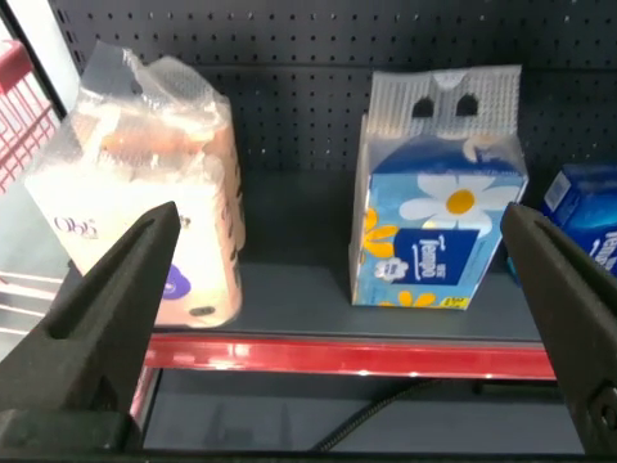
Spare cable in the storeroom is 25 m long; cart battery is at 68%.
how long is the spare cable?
25 m
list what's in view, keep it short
peach pack, blue floral pack, another blue pack, shelf, pegboard, gripper fingers
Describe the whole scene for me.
A dark shelf with a pegboard back and a red front edge holds a few plastic-wrapped packs. There's a pale peach pack on the left, a blue pack with flower prints right of centre, and part of another blue pack at the far right. Dark gripper fingers come in from both lower sides.
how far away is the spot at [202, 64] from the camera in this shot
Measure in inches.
21.1
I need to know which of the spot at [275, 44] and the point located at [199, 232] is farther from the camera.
spot at [275, 44]
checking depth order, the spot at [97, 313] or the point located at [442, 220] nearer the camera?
spot at [97, 313]
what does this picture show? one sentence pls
A wrist-camera view of wrapped packs on a dark shelf, with black gripper fingers at either side.
